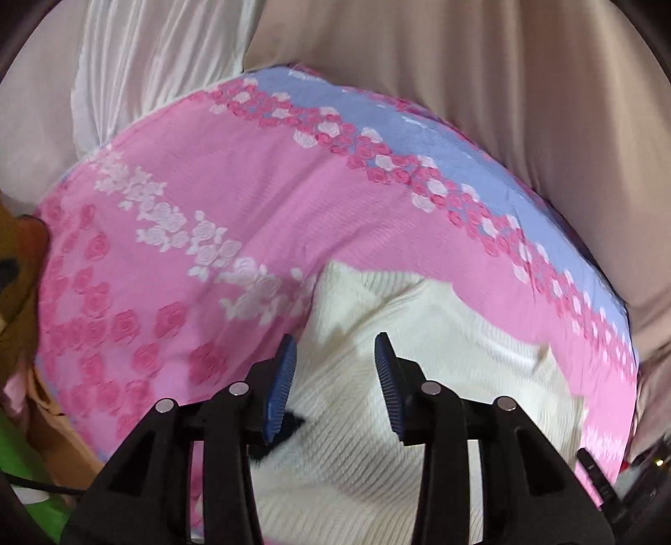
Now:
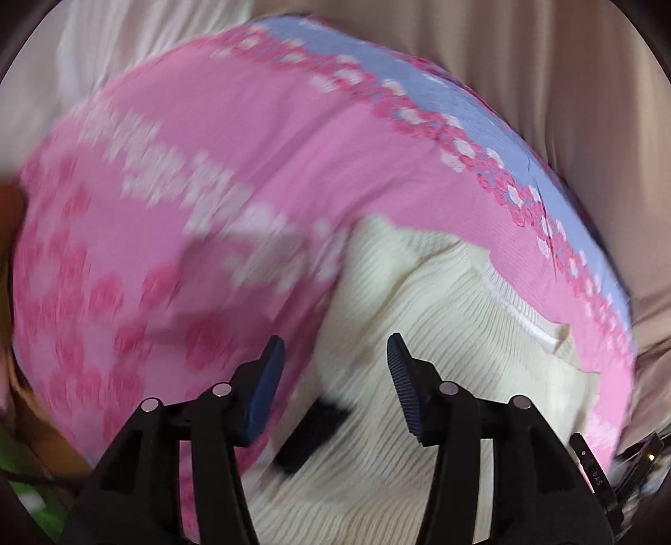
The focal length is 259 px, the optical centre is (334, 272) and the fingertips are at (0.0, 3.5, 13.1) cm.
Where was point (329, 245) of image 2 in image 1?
[301, 289]
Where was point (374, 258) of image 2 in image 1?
[337, 300]
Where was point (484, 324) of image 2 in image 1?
[444, 355]
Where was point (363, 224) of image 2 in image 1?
[328, 272]
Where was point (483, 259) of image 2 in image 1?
[445, 293]
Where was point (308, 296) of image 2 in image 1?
[284, 330]
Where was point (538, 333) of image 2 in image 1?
[512, 357]
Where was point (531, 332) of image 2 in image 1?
[503, 356]
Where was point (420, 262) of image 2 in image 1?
[381, 303]
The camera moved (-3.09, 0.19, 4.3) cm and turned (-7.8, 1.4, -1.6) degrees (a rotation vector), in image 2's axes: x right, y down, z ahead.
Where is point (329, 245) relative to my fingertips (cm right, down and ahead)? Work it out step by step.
Match in image 1: (301, 289)
Lens distortion: small
With the camera's turn undone = (301, 289) rotated by (7.8, -1.4, 1.6) degrees = (295, 253)
Disparity in x = 295 − 329 = -34 px
Pixels from centre = 295 − 334 = -39 px
Depth = (focal length × move right − pixels from centre × move ahead) / disparity = (259 × (-3.09) − (-39) × 4.3) / (-34) = (-800.31 − (-167.7)) / (-34) = -632.61 / (-34) = 18.6 cm
Right of the camera = (x − centre x) × depth / focal length = (329 − 334) × 18.6 / 259 = -0.4 cm
Down from the camera = (y − centre y) × depth / focal length = (245 − 272) × 18.6 / 259 = -1.9 cm
Offset = (right, down, depth) − fingertips = (-0.4, -1.9, 18.6) − (0.0, 3.5, 13.1) = (-0.4, -5.4, 5.5) cm
If I closed now, would that point be between the fingertips? no
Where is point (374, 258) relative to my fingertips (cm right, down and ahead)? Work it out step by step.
Match in image 1: (337, 300)
Lens distortion: small
With the camera's turn undone = (337, 300) rotated by (7.8, -1.4, 1.6) degrees = (330, 265)
Disparity in x = 330 − 374 = -44 px
Pixels from centre = 330 − 334 = -4 px
Depth = (focal length × move right − pixels from centre × move ahead) / disparity = (259 × (-3.09) − (-4) × 4.3) / (-44) = (-800.31 − (-17.2)) / (-44) = -783.11 / (-44) = 17.8 cm
Right of the camera = (x − centre x) × depth / focal length = (374 − 334) × 17.8 / 259 = 2.7 cm
Down from the camera = (y − centre y) × depth / focal length = (258 − 272) × 17.8 / 259 = -1.0 cm
Offset = (right, down, depth) − fingertips = (2.7, -1.0, 17.8) − (0.0, 3.5, 13.1) = (2.7, -4.5, 4.7) cm
If I closed now, would that point be between the fingertips? no
